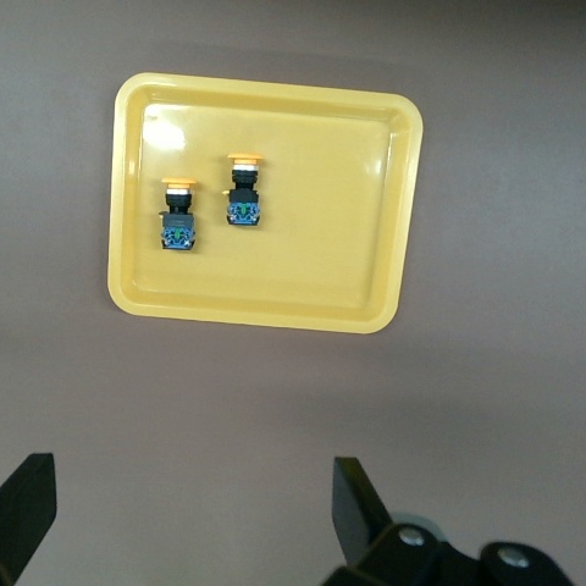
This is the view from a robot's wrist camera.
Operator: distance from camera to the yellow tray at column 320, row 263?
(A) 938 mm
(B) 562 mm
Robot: B
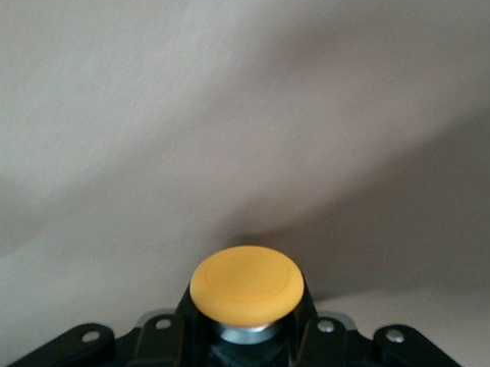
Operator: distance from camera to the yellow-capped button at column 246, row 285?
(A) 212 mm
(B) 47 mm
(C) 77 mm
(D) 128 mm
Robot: D
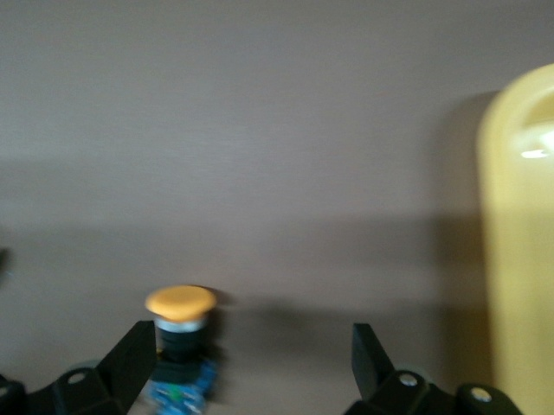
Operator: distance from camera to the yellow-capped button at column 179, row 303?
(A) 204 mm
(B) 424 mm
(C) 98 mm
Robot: A
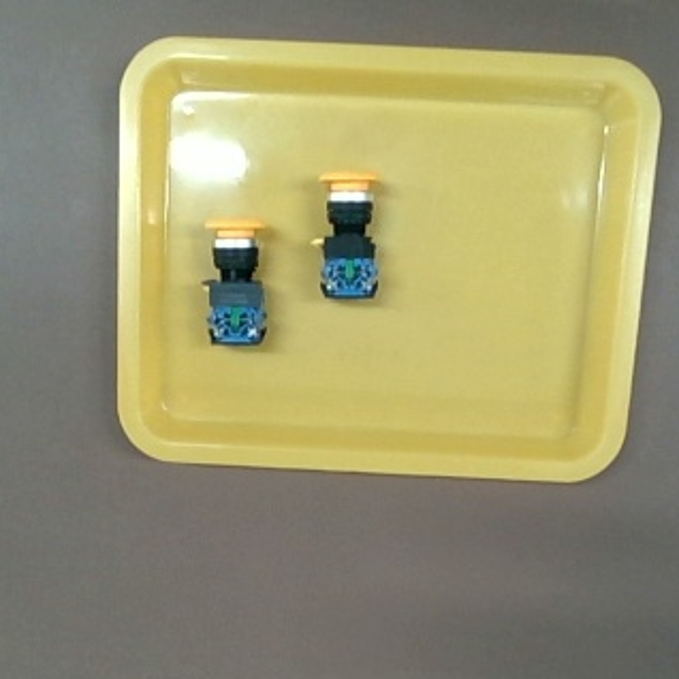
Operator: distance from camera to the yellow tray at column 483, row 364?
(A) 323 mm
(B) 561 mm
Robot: B
